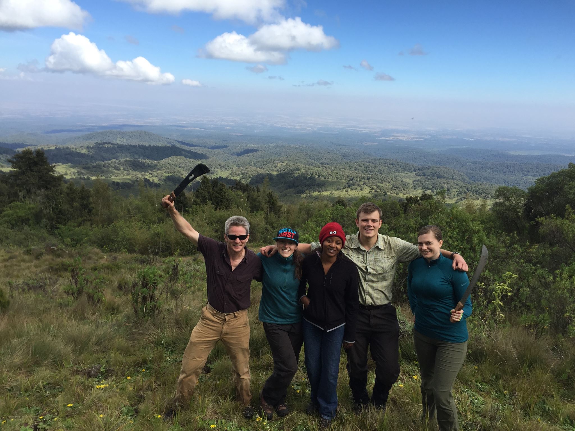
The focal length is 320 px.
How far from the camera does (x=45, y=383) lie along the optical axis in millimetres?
3346

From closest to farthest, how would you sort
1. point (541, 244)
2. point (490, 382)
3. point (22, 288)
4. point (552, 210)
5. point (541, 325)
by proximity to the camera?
point (490, 382), point (541, 325), point (22, 288), point (541, 244), point (552, 210)

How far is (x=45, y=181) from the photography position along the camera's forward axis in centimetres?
3862

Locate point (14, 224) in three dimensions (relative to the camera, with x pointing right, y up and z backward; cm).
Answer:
(-2740, -94, -3180)

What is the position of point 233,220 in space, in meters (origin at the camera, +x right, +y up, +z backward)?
(-0.51, -0.05, -2.99)

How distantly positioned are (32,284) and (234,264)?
8.36m

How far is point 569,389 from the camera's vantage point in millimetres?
3674

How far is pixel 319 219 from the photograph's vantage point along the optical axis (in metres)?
14.1

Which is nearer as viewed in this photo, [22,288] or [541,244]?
[22,288]

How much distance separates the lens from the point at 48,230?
32.4 meters

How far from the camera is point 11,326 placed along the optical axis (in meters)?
4.57

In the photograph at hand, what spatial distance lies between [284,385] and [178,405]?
1009mm

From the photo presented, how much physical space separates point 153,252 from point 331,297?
23.0m

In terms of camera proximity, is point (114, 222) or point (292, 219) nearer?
point (114, 222)

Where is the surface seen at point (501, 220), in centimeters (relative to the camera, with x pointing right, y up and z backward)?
(1456, -35, -2155)

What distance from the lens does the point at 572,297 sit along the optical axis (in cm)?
647

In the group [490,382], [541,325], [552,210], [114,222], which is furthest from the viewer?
[114,222]

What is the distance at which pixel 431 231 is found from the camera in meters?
2.78

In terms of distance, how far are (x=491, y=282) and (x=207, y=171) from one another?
665 cm

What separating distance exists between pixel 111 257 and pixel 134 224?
11170mm

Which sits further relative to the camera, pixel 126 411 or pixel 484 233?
pixel 484 233

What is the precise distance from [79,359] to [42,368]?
365mm

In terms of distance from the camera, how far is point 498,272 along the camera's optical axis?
28.6 ft
